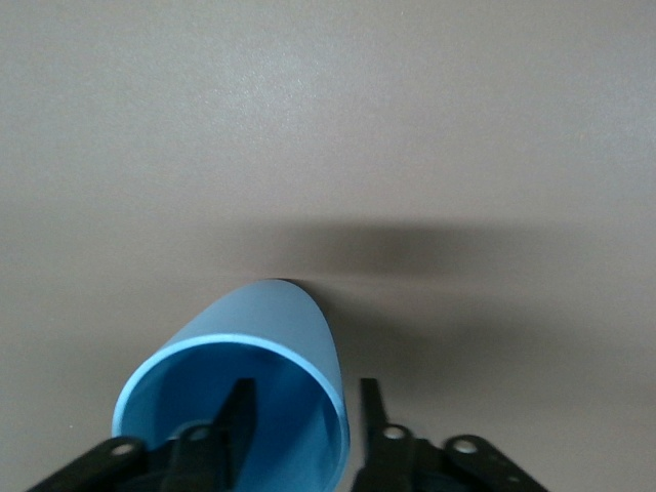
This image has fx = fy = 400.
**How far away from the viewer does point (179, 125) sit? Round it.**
about 21 cm

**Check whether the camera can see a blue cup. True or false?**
true

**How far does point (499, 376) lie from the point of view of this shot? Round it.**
about 24 cm

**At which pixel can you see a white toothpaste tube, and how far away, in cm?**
not in view

